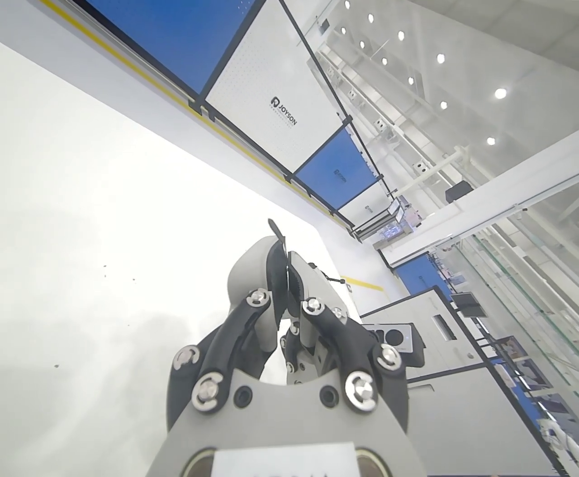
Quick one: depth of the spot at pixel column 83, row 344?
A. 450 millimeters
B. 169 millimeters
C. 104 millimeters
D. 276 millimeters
B
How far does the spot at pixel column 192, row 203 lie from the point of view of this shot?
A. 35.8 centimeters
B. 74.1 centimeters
A
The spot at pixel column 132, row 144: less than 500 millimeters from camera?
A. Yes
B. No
A
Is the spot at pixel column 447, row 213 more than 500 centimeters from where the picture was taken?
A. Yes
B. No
B
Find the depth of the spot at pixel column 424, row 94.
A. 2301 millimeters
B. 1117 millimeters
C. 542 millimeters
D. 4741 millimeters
D
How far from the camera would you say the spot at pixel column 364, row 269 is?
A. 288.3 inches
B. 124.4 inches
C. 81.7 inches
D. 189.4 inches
B
